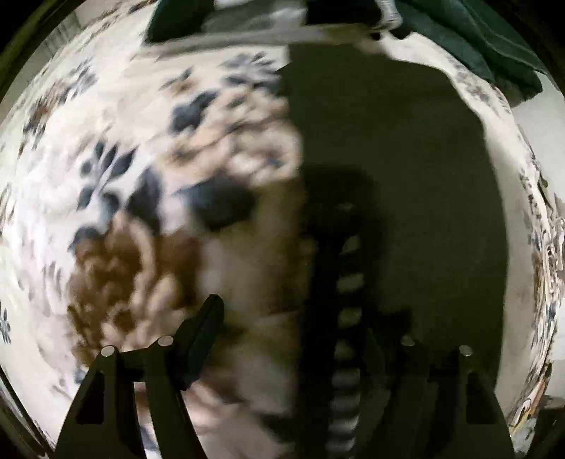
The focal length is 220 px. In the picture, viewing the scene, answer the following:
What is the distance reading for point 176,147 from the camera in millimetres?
138

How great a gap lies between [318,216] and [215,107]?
0.123m

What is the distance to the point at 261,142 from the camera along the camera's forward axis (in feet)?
0.486

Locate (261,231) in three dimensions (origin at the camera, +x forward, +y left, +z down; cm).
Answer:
(13.5, 1.4, -0.4)

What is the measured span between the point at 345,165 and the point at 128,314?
7.34 inches

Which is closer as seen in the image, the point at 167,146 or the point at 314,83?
the point at 167,146

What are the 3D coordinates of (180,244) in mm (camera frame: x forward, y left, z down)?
(126, 66, 4)

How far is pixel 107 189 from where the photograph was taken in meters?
0.123

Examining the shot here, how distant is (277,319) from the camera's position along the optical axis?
0.125m

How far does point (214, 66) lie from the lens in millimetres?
161

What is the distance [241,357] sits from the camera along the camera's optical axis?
0.380ft

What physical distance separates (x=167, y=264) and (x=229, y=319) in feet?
0.169

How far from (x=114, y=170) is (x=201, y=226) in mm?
95

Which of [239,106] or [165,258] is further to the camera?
[239,106]

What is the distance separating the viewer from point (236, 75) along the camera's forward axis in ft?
0.529

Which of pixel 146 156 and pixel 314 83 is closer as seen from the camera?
pixel 146 156

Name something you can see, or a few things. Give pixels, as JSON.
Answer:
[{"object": "dark green folded cloth", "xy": [494, 39]}]

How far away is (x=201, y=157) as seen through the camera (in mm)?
139
